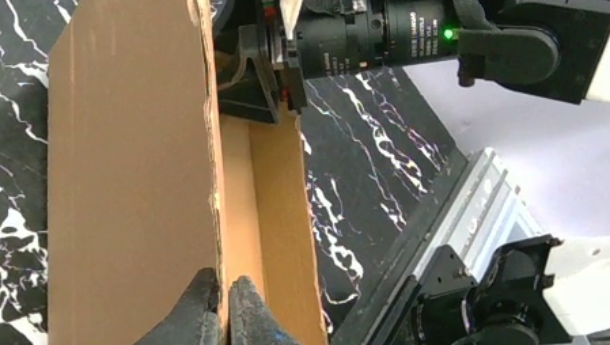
**Nearer to camera: the cardboard near (131, 128), or point (533, 264)?
1. the cardboard near (131, 128) 2. point (533, 264)**
1.

**Nearer to camera: point (277, 95), or point (446, 334)?
1. point (277, 95) 2. point (446, 334)**
1.

**Nearer to camera: point (535, 37), or point (156, 45)?
1. point (535, 37) 2. point (156, 45)**
2.

**Compute the depth of point (38, 216) in camera coordinates.
1. 0.21 metres 2. 0.37 metres**
2.

**I want to know how far point (321, 10) is from the camera.
1. 0.21 metres 2. 0.39 metres**
2.

**Distance from point (38, 216) to the cardboard near (131, 128)?
1. 0.10 metres 2. 0.20 metres 3. 0.42 metres**
2.

